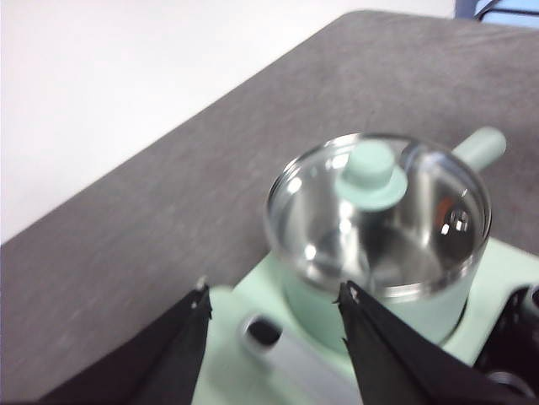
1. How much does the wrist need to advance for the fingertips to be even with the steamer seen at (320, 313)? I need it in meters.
Around 0.117 m.
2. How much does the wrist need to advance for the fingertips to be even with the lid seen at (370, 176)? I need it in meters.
Around 0.138 m.
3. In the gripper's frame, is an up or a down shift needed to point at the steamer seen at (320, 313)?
Down.
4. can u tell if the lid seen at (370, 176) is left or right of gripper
Right.
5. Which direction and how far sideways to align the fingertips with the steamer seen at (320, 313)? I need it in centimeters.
Right: 3.0 cm.
